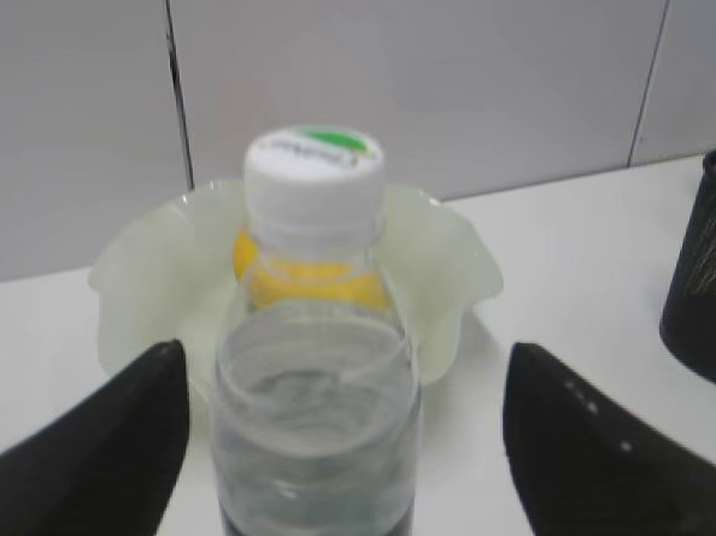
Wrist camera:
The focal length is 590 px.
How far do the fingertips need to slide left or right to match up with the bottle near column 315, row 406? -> 0.6 cm left.
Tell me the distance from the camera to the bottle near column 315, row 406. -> 14.2 cm.
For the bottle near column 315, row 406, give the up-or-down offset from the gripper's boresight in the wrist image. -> 1.8 cm down.
